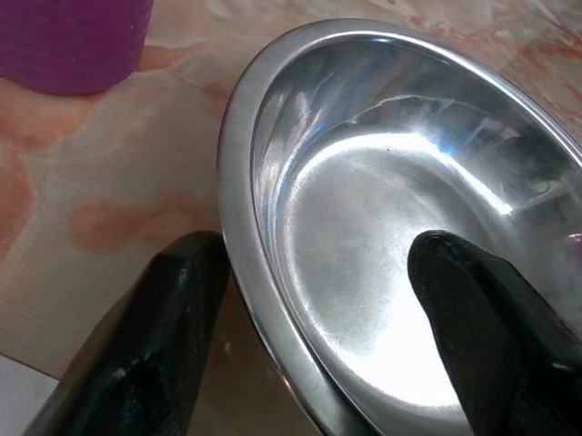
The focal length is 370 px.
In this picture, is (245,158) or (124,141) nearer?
(245,158)

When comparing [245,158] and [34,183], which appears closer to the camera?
[245,158]

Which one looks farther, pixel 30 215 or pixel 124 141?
pixel 124 141

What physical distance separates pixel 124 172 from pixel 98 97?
33 millimetres

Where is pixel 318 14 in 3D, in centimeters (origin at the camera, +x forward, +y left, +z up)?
(22.4, -1.5, 12.4)

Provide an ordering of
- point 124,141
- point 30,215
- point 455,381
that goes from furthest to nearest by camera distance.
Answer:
1. point 124,141
2. point 30,215
3. point 455,381

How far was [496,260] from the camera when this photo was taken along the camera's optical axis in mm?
76

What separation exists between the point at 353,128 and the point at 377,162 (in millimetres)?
20

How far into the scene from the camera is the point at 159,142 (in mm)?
137

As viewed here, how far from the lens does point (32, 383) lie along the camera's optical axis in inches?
3.57

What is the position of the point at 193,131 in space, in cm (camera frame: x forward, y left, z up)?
(14.5, 4.0, 3.4)

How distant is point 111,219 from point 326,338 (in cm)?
7.9

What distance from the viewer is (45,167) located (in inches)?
4.60

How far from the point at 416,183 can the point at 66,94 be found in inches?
5.75

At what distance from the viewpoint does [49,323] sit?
0.321ft

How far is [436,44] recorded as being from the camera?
0.493 ft

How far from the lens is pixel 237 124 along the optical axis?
3.66 inches

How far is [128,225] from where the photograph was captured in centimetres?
11.8

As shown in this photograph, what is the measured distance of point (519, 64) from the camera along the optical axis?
30.6cm

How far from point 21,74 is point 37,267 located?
0.199ft

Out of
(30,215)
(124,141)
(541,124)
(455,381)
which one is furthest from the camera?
(541,124)

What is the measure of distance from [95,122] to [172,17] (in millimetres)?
73

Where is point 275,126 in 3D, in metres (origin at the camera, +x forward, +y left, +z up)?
(0.121, 0.006, 0.030)
